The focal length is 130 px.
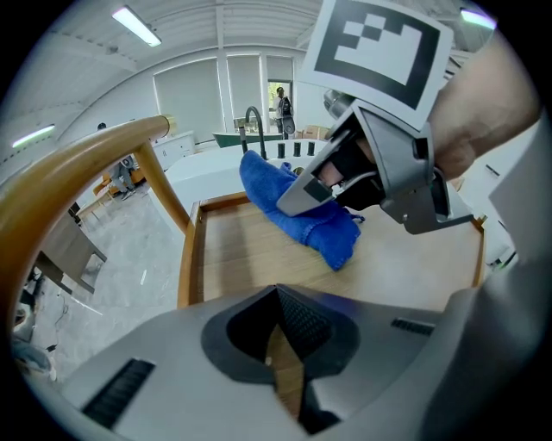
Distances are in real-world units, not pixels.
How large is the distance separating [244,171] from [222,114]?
3.666m

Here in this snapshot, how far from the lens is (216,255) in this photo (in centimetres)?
13.3

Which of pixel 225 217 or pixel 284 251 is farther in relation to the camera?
pixel 225 217

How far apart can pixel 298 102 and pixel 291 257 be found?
13.026 ft

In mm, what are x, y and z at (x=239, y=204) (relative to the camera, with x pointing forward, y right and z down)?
(190, -54, -25)

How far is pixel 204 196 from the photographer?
66.4 centimetres

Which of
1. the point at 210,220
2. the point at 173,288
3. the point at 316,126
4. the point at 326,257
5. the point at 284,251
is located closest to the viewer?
the point at 326,257

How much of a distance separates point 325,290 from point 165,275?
114.3 centimetres

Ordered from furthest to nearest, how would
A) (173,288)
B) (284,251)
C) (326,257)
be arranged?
(173,288) → (284,251) → (326,257)

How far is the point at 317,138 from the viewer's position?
236.4 centimetres

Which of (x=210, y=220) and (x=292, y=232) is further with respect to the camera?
(x=210, y=220)

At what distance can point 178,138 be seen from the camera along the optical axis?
6.784ft

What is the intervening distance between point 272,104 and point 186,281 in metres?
4.017

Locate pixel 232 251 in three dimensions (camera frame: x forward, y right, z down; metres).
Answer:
(0.137, -0.047, 0.033)

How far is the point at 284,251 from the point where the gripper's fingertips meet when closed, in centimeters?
3.4

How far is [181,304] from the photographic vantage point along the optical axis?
8.4cm

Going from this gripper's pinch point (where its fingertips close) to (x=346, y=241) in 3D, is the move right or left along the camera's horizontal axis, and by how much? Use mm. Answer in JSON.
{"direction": "right", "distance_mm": 61}

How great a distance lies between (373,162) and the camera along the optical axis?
71 mm

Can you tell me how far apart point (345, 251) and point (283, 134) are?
8.795 feet

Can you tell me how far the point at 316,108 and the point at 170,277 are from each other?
4.421 meters

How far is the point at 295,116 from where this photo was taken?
2.811 metres

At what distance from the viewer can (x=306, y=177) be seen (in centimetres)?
9.4

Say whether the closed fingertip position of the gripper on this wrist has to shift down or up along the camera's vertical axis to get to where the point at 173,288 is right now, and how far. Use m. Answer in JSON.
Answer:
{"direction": "down", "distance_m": 0.405}

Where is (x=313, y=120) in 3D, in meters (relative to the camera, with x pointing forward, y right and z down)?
(2.950, 1.038, -2.769)

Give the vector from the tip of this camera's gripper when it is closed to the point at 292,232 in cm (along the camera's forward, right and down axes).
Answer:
(2.9, 1.1, -4.2)

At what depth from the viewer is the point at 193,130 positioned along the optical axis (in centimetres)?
247.3
